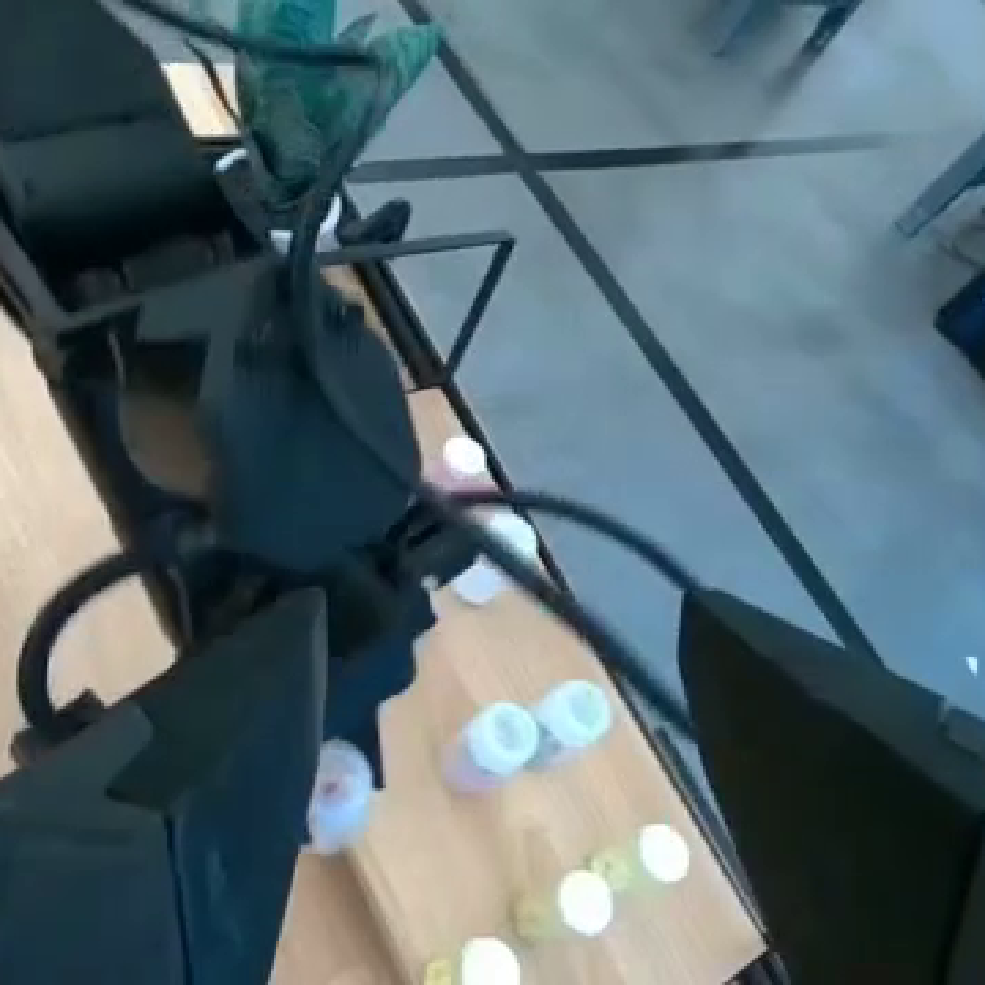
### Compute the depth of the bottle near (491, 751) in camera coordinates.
Roughly 44.5 centimetres.

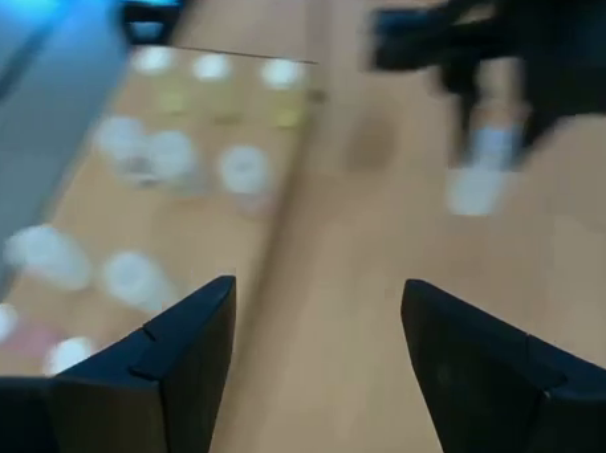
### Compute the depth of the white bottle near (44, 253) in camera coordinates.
Roughly 29.8 centimetres.

